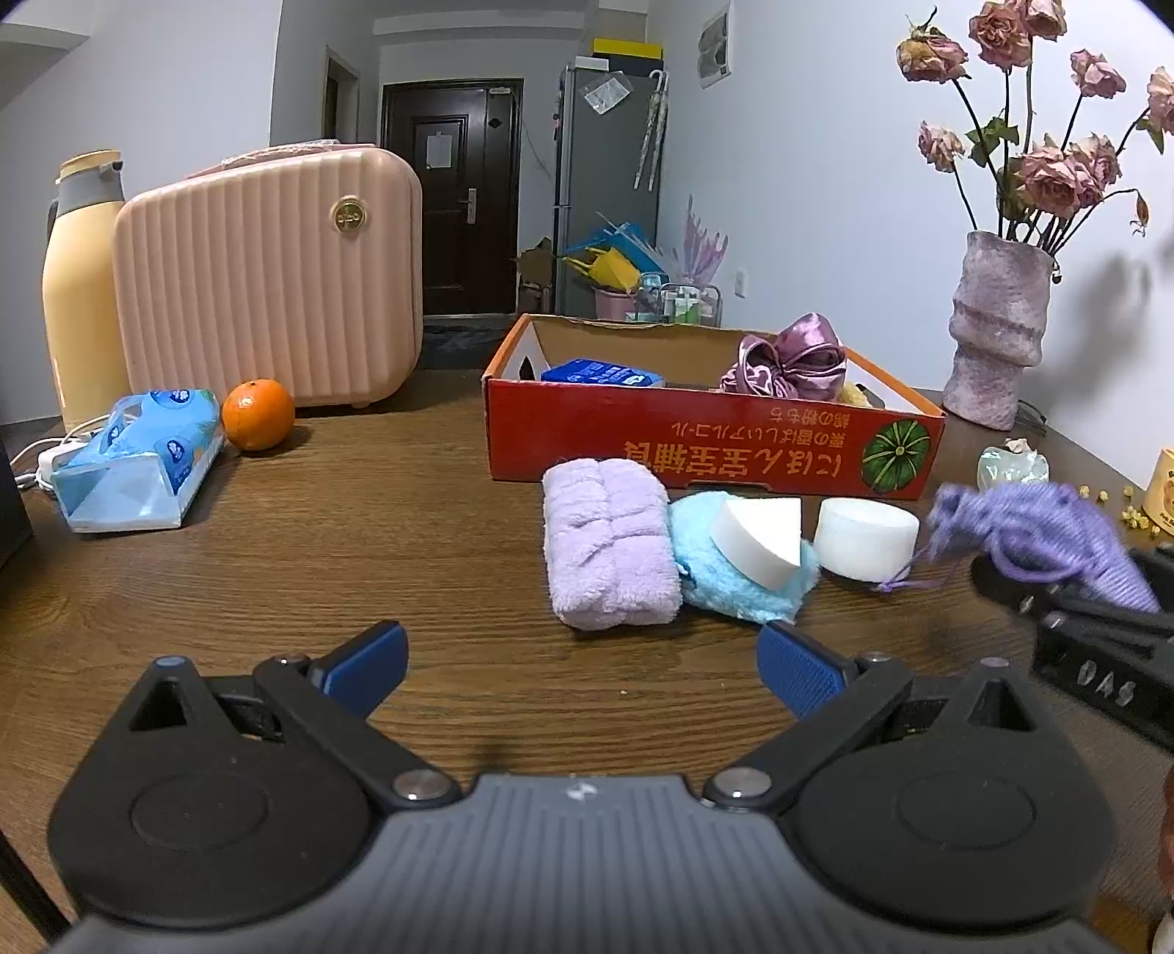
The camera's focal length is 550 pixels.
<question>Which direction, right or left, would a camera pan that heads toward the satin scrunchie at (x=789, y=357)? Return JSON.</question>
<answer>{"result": "right"}</answer>
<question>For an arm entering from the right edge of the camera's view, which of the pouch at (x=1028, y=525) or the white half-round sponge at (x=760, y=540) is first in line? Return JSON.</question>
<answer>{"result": "the pouch"}</answer>
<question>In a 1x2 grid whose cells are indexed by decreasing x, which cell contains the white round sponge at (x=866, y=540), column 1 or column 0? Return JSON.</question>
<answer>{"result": "column 0"}</answer>
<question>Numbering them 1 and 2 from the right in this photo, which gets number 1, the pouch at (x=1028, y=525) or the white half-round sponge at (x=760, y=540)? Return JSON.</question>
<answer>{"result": "the pouch"}</answer>
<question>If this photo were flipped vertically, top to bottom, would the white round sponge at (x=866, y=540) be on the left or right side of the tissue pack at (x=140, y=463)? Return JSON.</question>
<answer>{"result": "right"}</answer>
